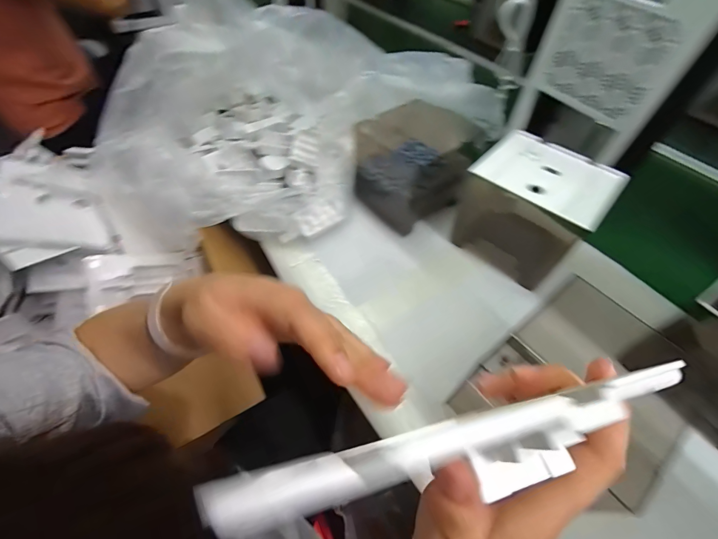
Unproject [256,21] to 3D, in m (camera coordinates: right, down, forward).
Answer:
(-0.175, -0.422, 0.562)

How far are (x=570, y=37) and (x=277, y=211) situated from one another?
0.52 m

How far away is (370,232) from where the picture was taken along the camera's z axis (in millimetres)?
552

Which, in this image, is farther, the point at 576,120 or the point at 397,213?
the point at 576,120

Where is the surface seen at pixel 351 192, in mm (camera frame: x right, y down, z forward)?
(-13, -130, 560)

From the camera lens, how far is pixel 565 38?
512 mm

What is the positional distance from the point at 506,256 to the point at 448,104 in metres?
0.26

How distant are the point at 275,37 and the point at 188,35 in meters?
0.15

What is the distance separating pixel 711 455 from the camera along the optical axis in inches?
14.74

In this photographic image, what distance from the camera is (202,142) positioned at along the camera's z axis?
0.62 meters

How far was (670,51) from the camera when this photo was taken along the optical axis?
1.425ft

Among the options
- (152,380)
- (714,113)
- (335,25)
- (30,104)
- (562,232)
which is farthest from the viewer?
(30,104)

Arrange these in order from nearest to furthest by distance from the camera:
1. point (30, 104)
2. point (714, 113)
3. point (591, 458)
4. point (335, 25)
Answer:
point (591, 458) → point (335, 25) → point (714, 113) → point (30, 104)

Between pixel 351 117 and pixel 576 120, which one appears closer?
pixel 351 117

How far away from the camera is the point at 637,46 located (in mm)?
455

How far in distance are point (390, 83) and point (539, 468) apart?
509mm

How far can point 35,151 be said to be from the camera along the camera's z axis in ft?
2.00

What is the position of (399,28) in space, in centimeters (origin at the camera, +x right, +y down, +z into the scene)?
(13.4, -79.6, 108.9)

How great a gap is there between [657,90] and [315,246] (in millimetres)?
531

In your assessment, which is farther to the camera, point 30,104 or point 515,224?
point 30,104

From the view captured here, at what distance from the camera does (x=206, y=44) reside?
52.6 cm

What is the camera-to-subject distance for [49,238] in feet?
1.65

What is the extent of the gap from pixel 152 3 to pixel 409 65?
1.06 metres
